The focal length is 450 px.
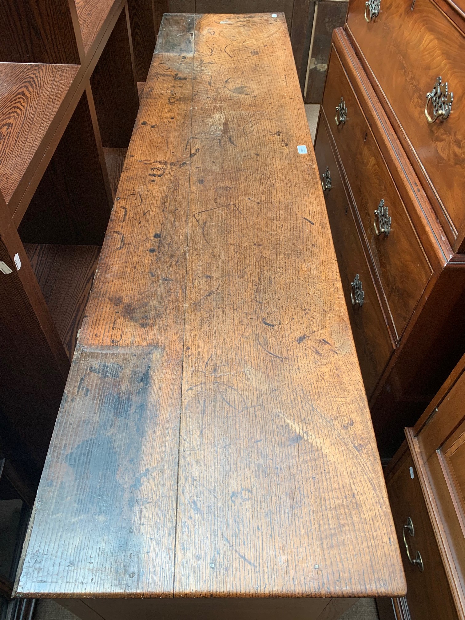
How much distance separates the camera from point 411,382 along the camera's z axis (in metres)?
1.10

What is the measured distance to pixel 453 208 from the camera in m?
0.88

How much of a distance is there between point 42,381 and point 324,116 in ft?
4.73

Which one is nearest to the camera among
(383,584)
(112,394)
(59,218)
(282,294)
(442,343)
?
(383,584)

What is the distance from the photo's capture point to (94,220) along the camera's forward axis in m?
1.38

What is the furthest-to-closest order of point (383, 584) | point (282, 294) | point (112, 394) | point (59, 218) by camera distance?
1. point (59, 218)
2. point (282, 294)
3. point (112, 394)
4. point (383, 584)

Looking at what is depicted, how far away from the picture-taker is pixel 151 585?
0.56 metres

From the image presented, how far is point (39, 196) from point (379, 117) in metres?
0.97

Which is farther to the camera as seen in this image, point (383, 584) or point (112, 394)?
point (112, 394)

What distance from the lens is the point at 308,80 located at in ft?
9.27

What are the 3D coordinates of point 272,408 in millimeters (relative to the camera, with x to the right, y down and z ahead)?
(63, 153, 702)

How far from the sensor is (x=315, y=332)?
80 cm

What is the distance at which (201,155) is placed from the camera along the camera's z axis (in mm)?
1129

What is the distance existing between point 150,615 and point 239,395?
462 millimetres

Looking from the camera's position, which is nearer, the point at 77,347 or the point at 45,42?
the point at 77,347

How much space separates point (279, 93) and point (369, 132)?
29cm

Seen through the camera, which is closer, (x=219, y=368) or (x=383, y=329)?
(x=219, y=368)

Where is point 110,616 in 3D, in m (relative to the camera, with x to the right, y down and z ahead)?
(-0.22, 0.56, 0.83)

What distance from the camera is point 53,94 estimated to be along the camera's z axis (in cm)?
97

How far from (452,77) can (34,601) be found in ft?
5.27

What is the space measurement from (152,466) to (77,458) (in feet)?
0.37

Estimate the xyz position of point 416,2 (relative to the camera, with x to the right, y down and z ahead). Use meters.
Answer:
(0.44, -0.73, 1.07)

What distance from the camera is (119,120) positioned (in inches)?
70.0
